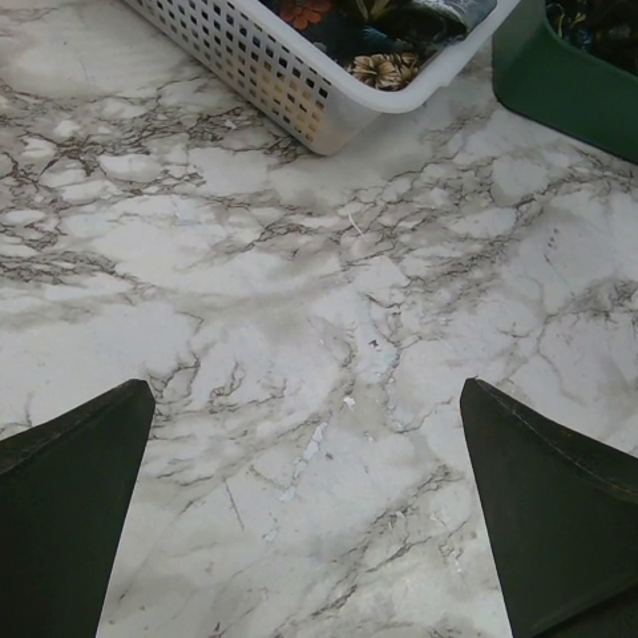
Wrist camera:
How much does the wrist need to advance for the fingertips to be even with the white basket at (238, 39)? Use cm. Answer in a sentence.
The fingertips would come level with the white basket at (238, 39) after a forward move of 27.5cm.
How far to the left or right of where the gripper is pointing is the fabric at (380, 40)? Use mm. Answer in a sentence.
To be in line with the fabric at (380, 40), the fingertips should slide 38mm to the right.
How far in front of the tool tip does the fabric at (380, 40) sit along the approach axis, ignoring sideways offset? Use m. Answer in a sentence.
Measured along the approach axis, the fingertips are short of the fabric at (380, 40) by 0.260m.
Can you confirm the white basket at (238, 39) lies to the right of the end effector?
no
